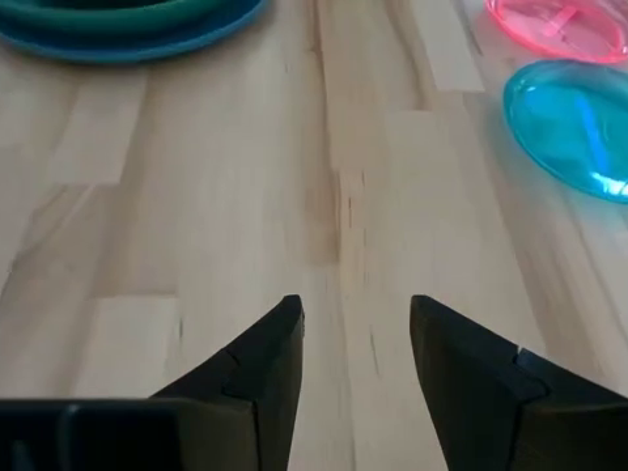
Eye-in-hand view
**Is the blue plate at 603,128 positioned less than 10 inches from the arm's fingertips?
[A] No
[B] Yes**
[A]

